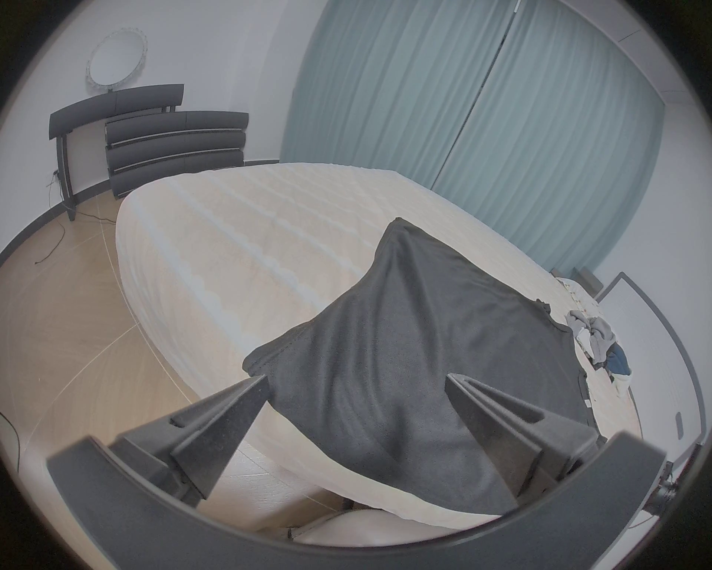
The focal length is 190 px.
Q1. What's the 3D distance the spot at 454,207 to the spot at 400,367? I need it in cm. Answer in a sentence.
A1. The real-world distance between the spot at 454,207 and the spot at 400,367 is approximately 111.7 cm.

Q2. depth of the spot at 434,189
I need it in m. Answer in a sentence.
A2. The spot at 434,189 lies at roughly 1.402 m from the camera.

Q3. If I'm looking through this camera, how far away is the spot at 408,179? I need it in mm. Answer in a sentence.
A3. Measured from the camera, the spot at 408,179 is 1151 mm away.

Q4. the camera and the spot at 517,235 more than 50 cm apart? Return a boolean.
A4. true

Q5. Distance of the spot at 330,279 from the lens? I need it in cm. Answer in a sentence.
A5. The z-distance from the camera to the spot at 330,279 is 21.9 cm.

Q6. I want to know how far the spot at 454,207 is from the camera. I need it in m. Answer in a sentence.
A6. Relative to the camera, the spot at 454,207 sits at a depth of 0.992 m.

